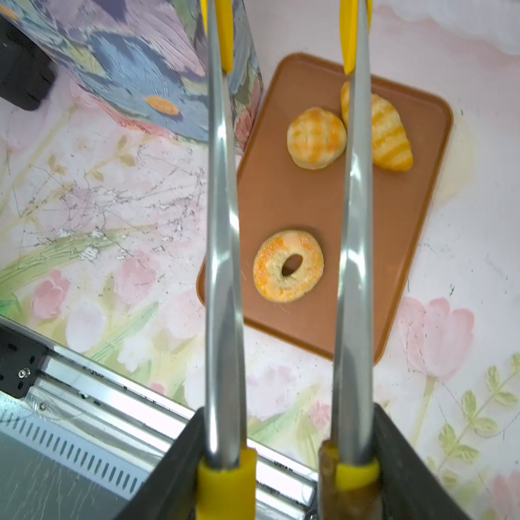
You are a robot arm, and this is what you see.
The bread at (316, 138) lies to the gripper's right.
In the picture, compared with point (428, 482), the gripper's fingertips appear higher.
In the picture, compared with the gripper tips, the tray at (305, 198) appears higher.
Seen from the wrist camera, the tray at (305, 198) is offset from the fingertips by 2.6 cm to the right.
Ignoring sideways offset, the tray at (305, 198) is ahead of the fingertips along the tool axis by 34.9 cm.
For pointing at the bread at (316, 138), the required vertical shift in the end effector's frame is up.
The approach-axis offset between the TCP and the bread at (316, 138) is 34.3 cm.
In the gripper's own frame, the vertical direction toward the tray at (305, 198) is down.
